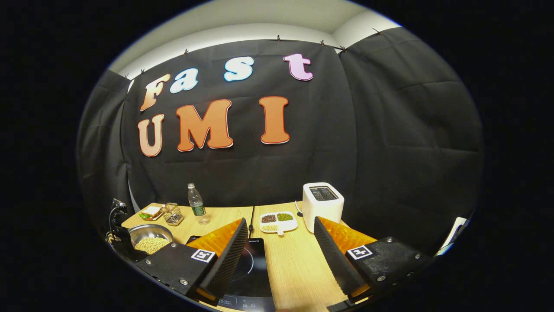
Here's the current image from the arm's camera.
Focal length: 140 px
Question: For this image, is the camera closer to pixel x=387, y=195 or not, when compared with pixel x=332, y=100?
Answer: Yes

Question: How much distance separates the camera from pixel x=255, y=86? Round it.
Answer: 74 cm

Question: What's the range from the camera to pixel x=315, y=190? Round it.
Answer: 50 cm

Question: Depth of pixel x=294, y=124 from the viewer? Round it.
Answer: 79 cm

Question: Less than 40 cm between the lens and pixel x=393, y=144?
Answer: No

Question: What is the distance between the camera and pixel x=169, y=137? Round it.
Answer: 69 cm

Question: Could you tell me how far apart pixel x=169, y=137 and pixel x=315, y=190 really are? Round it.
Answer: 91 cm

